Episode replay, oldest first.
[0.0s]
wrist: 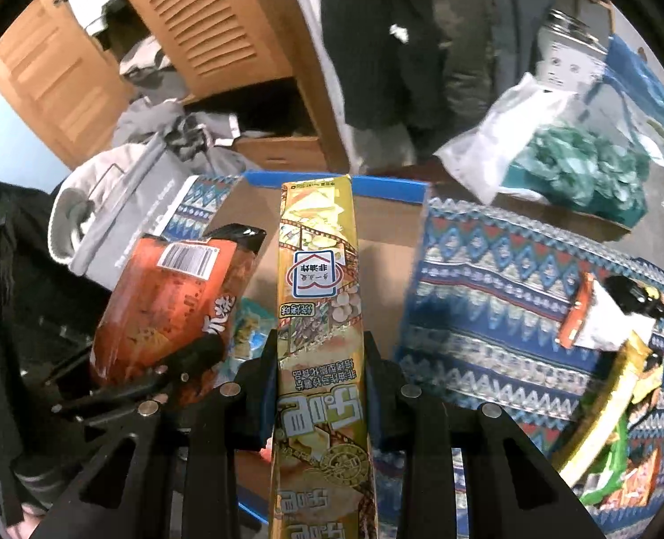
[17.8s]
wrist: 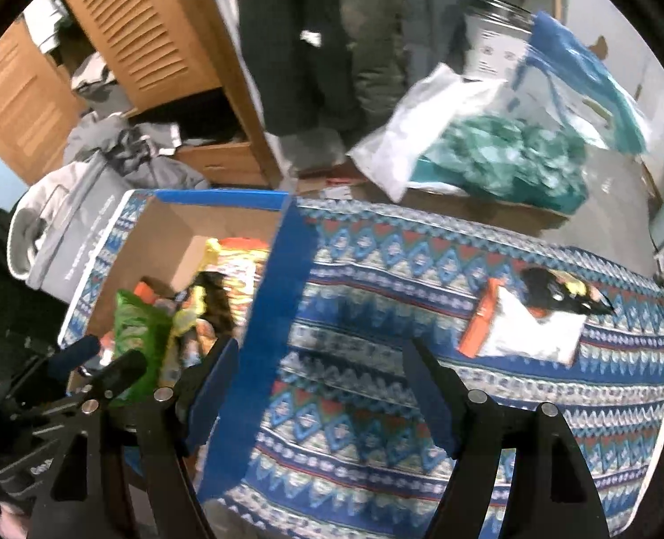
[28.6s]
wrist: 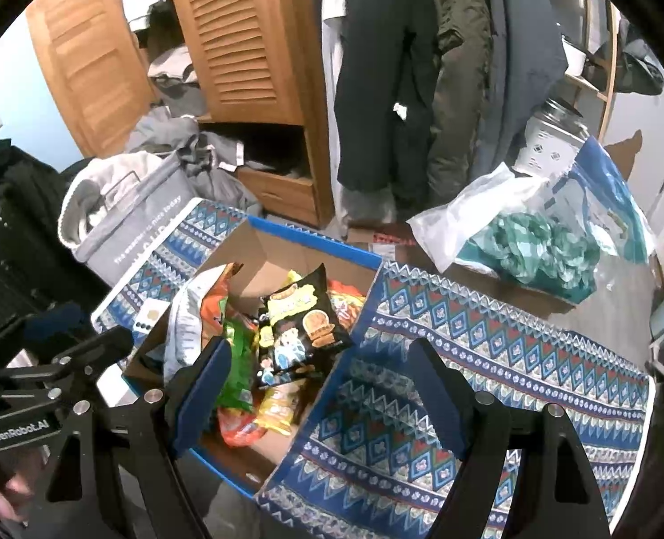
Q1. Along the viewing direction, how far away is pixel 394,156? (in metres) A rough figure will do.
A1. around 0.56 metres

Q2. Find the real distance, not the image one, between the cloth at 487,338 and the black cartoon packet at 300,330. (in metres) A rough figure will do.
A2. around 0.29 metres

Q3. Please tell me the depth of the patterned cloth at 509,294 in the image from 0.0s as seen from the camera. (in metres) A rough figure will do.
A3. around 0.26 metres

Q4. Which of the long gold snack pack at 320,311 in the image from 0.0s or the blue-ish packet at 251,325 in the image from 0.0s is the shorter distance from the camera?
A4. the long gold snack pack

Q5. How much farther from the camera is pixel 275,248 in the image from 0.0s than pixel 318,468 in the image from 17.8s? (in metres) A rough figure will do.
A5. 0.17 metres

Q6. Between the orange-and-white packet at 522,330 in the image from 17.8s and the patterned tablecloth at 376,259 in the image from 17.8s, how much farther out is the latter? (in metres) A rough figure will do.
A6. around 0.09 metres

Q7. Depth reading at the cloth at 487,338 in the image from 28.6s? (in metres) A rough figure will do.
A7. around 0.36 metres

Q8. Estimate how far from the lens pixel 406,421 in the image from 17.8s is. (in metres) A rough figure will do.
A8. around 0.24 metres

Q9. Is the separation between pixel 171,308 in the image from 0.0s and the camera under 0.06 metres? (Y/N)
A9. N

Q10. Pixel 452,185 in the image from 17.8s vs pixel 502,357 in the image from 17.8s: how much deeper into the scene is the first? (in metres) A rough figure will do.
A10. around 0.14 metres

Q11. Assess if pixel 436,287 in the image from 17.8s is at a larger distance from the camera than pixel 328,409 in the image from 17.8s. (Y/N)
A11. Y

